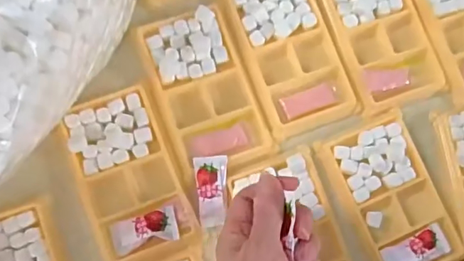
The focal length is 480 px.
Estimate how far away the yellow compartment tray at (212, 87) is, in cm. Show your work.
Edges: (176, 16), (231, 176)
True span ~ 13.7 cm
Apparent span = sqrt((231 - 176)**2 + (176 - 16)**2) = 169 px
Depth = focal length * true span / apparent span = 480 * 13.7 / 169 = 38.9 cm
